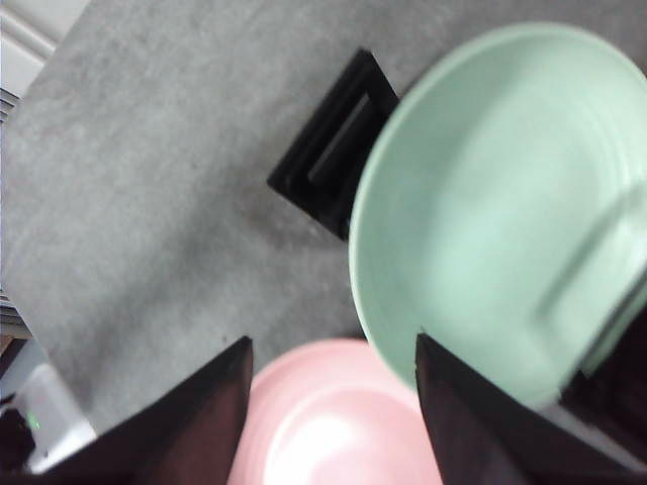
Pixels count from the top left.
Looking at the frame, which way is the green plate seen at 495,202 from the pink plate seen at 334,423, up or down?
up

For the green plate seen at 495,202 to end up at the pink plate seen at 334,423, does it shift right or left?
left

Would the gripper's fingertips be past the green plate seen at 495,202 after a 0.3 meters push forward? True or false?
true

